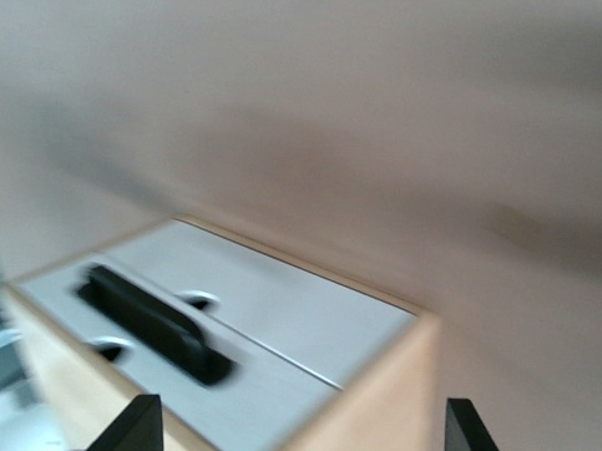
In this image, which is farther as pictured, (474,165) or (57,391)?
(57,391)

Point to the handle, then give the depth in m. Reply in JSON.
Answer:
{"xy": [152, 324], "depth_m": 0.364}

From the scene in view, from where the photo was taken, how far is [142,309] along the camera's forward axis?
37.1 centimetres

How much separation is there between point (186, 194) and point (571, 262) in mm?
427

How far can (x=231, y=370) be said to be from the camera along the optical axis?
1.115 ft

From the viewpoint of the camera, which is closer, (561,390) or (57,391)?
(561,390)

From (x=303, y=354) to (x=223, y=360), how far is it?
0.06 meters

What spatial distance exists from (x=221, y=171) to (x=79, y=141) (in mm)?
331

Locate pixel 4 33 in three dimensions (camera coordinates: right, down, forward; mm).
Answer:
(-449, -293, 772)

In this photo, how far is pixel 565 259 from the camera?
29.4 centimetres

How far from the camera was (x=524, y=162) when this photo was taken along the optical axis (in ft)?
0.96

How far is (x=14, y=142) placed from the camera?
3.049ft

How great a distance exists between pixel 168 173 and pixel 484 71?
0.41m

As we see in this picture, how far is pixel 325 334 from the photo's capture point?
14.53 inches

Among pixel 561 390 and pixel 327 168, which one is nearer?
pixel 561 390

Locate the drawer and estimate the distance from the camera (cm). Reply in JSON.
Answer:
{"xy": [264, 399], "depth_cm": 31.3}

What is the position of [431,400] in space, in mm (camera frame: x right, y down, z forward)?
(117, 157, 421)

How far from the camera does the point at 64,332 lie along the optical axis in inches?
15.78

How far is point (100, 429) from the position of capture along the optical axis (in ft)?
1.31
